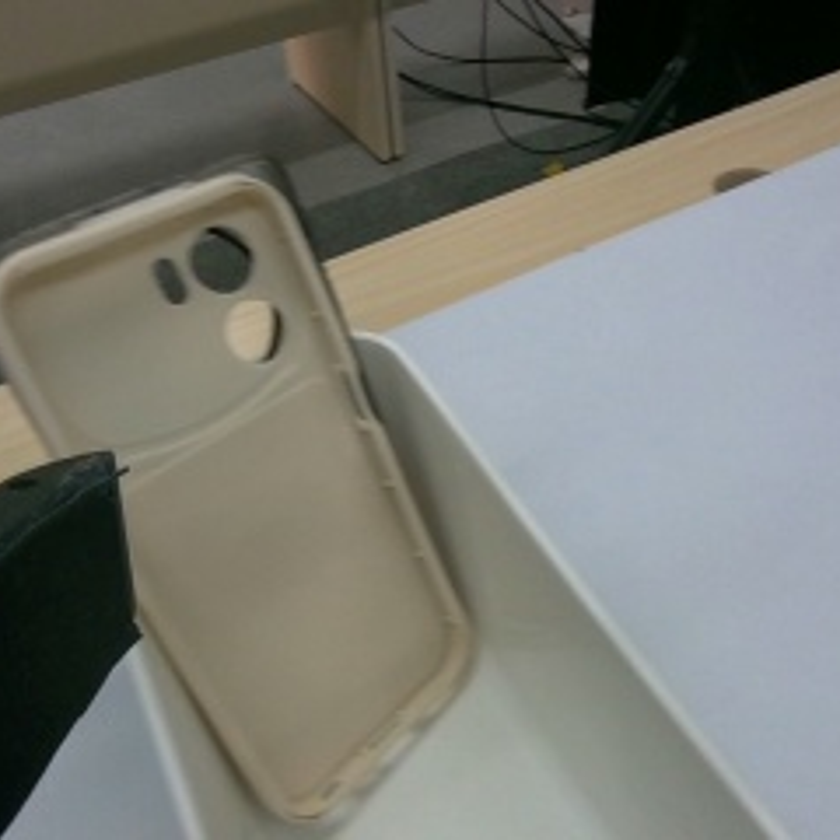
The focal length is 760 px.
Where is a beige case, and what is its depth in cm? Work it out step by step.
Position in the image: (299, 610)
Opposite edges: (111, 212), (375, 772)
Span in pixels = sqrt((375 - 111)^2 + (772 - 212)^2) = 619 px
Physical span: about 17.6 cm
Depth = focal length * physical span / span in pixels = 760 * 17.6 / 619 = 21.6 cm
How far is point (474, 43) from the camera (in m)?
2.18
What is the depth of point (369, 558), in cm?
23.5
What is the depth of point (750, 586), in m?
0.27
